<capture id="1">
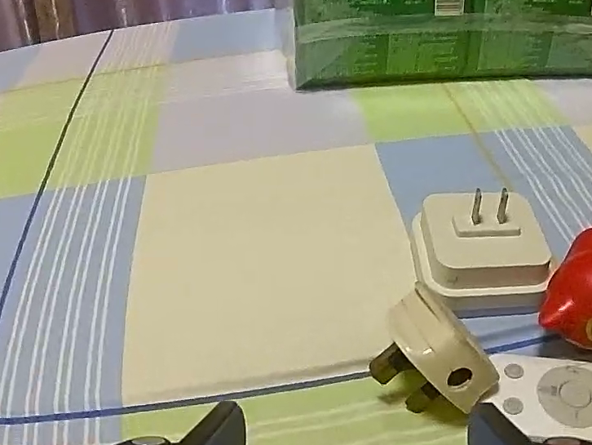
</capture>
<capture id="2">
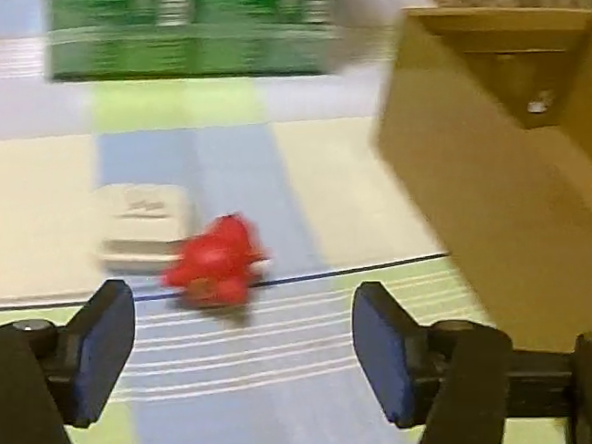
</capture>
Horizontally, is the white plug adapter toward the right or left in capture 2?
left
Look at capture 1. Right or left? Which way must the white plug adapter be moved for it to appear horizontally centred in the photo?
left
